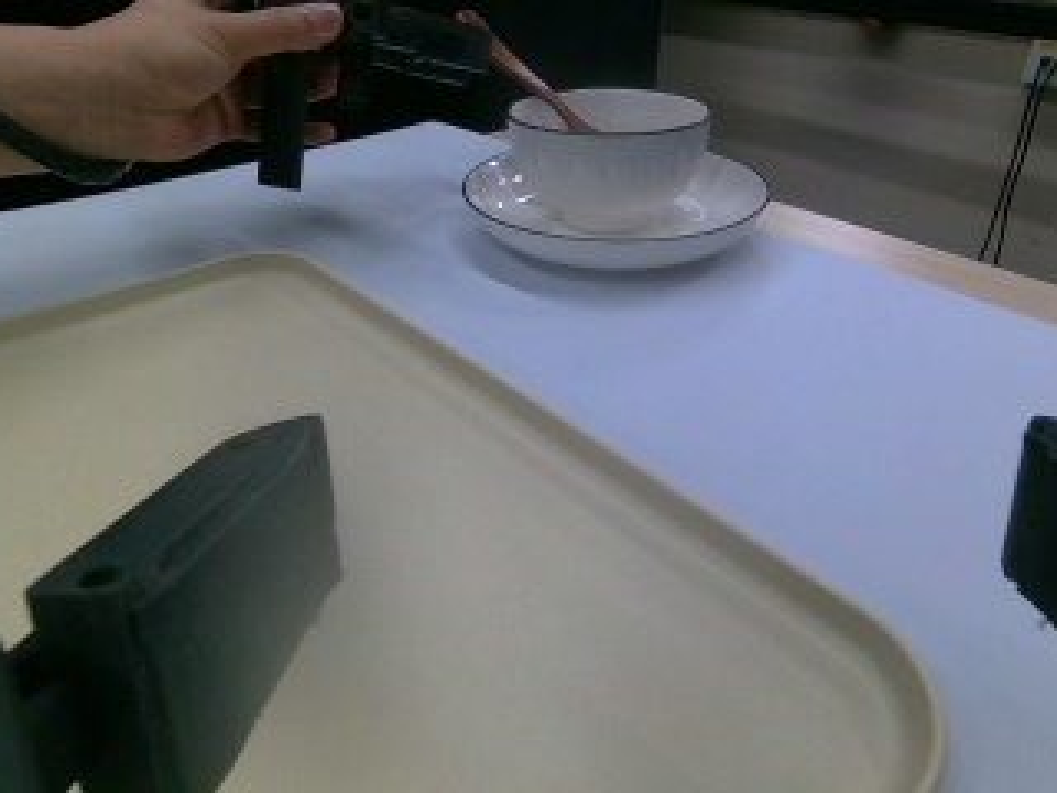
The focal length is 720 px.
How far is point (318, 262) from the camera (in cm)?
40.7
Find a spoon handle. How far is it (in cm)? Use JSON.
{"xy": [507, 67], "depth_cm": 43.8}
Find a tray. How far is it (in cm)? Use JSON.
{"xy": [566, 642], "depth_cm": 19.8}
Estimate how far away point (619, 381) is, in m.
0.31
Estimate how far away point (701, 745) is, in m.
0.17
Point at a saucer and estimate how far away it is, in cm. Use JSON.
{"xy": [668, 246], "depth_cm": 36.5}
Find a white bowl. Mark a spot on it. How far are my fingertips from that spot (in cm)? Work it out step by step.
Where the fingertips would meet: pixel (663, 437), depth ≈ 11.2 cm
White bowl: pixel (609, 173), depth ≈ 37.2 cm
Forward = object depth - fingertip depth = 37.2 - 11.2 = 26.0 cm
Right of the fingertips ≈ -0.7 cm
Down from the fingertips ≈ -12.2 cm
Straight-line distance = √(forward² + right² + down²) = √(26.0² + (-0.7)² + (-12.2)²) = 28.7 cm
